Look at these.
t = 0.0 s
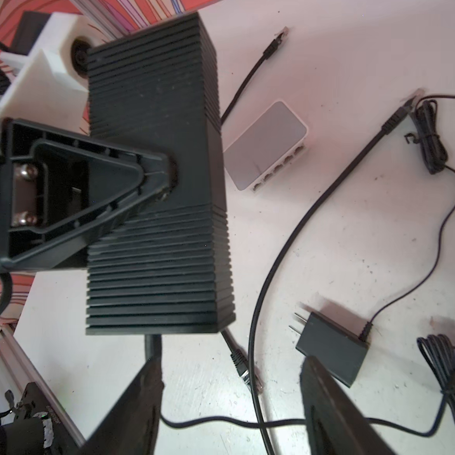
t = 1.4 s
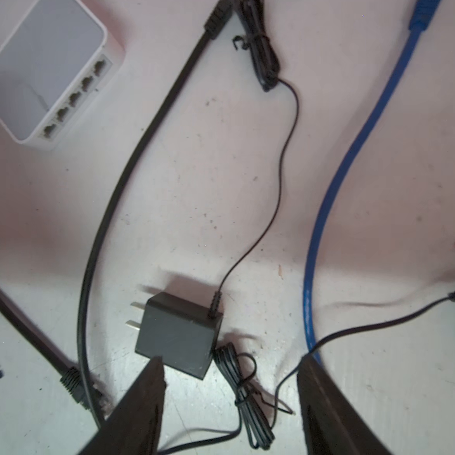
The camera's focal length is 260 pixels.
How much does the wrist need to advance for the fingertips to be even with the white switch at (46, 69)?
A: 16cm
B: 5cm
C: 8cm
A
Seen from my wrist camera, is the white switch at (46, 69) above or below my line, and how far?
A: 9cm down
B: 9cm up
B
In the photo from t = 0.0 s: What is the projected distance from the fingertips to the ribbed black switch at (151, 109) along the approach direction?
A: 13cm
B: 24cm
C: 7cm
C
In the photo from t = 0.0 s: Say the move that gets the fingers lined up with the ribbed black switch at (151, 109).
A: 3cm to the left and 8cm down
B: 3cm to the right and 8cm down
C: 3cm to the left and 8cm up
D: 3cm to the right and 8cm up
C
